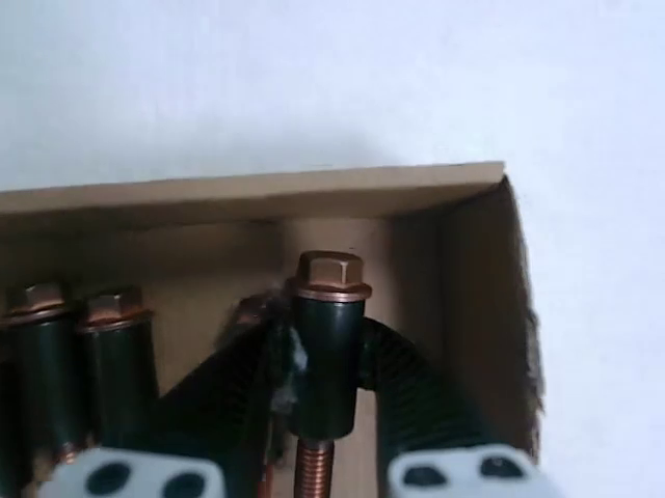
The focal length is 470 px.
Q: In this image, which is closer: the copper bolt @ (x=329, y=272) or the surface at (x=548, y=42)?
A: The copper bolt @ (x=329, y=272).
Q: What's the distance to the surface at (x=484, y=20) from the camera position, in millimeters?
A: About 167 millimeters.
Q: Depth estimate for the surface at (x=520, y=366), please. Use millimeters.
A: About 115 millimeters.
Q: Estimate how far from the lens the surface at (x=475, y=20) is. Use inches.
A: About 6.6 inches.
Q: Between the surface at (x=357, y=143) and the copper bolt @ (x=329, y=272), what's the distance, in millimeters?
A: About 60 millimeters.
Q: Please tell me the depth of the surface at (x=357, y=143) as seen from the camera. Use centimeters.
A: About 16.1 centimeters.
